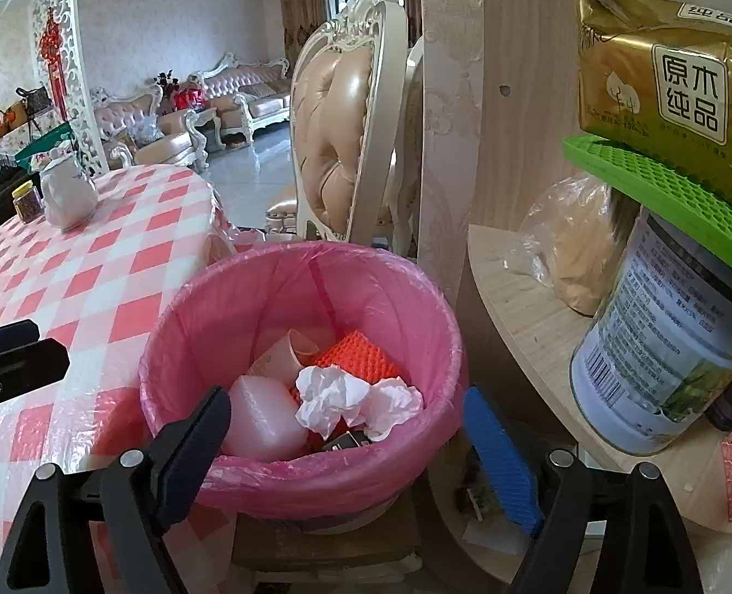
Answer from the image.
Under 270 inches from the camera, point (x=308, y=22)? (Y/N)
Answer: Y
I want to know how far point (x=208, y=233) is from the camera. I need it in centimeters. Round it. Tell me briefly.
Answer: From where the picture was taken, point (x=208, y=233) is about 39 centimeters away.
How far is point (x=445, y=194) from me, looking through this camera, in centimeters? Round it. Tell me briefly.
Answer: The distance from the camera to point (x=445, y=194) is 33 centimeters.
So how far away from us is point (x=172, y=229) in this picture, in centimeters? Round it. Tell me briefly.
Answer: The z-distance from the camera to point (x=172, y=229) is 40 centimeters.
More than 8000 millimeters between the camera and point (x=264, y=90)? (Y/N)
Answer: N
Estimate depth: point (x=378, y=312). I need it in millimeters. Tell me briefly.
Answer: In camera coordinates, point (x=378, y=312) has a depth of 335 millimeters.
